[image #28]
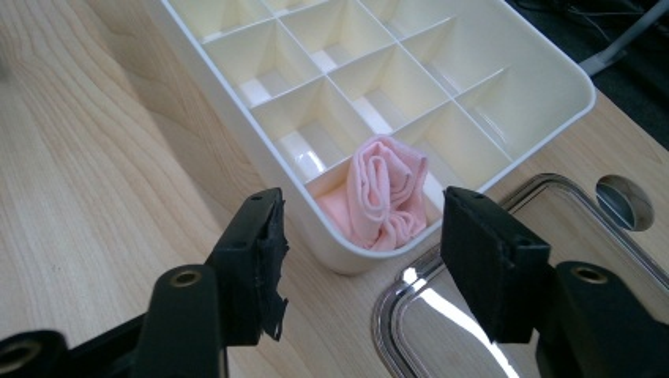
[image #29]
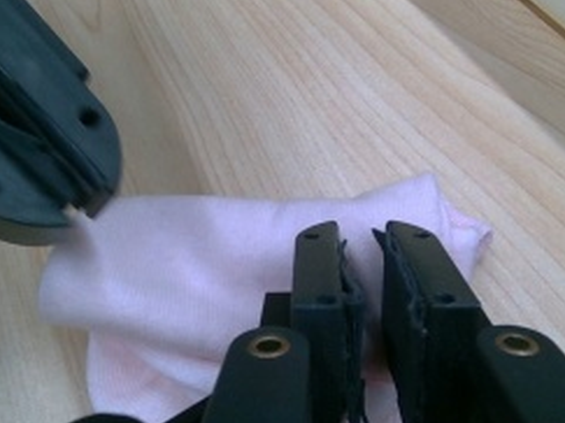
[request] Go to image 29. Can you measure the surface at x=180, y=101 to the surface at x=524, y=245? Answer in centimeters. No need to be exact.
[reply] 12 cm
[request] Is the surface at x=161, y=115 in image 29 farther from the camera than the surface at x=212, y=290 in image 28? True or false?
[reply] true
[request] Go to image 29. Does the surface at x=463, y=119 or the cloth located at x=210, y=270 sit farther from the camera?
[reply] the surface at x=463, y=119
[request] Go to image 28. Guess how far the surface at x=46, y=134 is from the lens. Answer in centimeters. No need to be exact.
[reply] 23 cm
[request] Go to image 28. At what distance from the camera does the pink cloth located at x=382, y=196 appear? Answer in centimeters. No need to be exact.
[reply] 18 cm
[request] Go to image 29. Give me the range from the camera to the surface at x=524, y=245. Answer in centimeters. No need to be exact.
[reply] 14 cm
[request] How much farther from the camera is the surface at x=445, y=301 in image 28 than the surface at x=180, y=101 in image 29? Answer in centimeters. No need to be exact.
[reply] 5 cm
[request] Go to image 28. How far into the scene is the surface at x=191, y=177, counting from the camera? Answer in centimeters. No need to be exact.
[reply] 23 cm
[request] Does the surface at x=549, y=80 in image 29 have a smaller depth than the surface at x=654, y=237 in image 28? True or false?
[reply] true
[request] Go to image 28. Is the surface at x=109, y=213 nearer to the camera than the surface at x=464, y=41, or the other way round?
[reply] the surface at x=109, y=213
